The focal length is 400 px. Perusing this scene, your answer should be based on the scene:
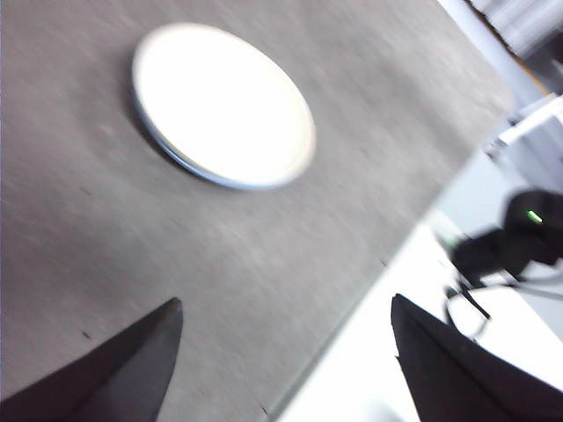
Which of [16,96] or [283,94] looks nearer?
[16,96]

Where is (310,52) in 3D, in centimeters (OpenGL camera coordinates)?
(3.2, 23.0, -57.8)

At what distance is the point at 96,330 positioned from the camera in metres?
0.30

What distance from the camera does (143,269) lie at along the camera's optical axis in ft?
1.12

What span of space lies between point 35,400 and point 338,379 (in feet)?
1.16

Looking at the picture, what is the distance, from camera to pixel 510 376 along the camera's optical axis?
0.251ft

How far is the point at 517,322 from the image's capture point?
55.3 cm

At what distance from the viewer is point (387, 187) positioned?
1.764 feet

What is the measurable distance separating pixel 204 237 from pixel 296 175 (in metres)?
0.14

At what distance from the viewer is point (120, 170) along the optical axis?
0.37m

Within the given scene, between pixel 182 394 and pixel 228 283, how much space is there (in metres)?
0.10

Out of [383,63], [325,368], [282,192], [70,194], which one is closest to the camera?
[70,194]

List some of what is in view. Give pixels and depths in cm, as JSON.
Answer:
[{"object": "white plate", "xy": [223, 105], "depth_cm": 45.7}, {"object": "green light", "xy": [534, 216], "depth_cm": 42.0}]

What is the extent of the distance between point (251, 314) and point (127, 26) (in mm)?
336

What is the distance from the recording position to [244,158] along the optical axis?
0.43 meters

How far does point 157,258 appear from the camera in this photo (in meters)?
0.35

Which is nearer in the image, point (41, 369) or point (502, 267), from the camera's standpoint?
point (41, 369)

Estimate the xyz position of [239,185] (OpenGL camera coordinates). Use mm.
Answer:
(-50, 26, -412)
